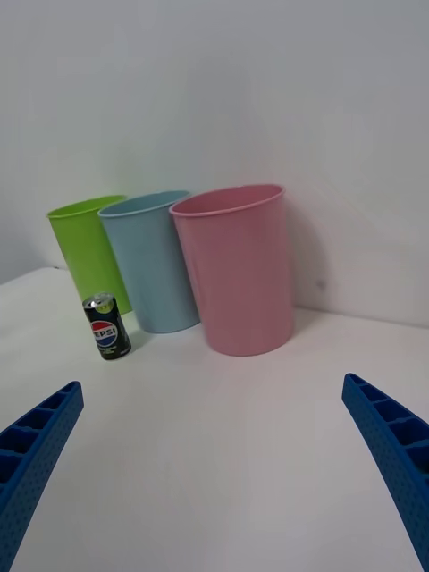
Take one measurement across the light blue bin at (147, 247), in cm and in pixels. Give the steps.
True size ≈ 26.4 cm
Opposite edges: (142, 195), (169, 331)
Apparent size = √((169 − 142)² + (331 − 195)²) = 139 px
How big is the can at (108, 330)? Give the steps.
True size ≈ 11.1 cm
Opposite edges: (96, 294), (118, 358)
Apparent size = √((118 − 96)² + (358 − 294)²) = 68 px
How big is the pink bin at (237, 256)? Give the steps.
True size ≈ 26.5 cm
Opposite edges: (225, 188), (247, 355)
Apparent size = √((247 − 225)² + (355 − 188)²) = 168 px
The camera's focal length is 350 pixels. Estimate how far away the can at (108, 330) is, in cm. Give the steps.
Depth = focal length × true size / apparent size = 350 × 11.1 / 68 = 57.1 cm
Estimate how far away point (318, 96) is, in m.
0.457
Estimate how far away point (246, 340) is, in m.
0.509
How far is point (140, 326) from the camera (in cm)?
65.7
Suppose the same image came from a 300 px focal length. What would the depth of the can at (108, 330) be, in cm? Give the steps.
Depth = focal length × true size / apparent size = 300 × 11.1 / 68 = 49.0 cm
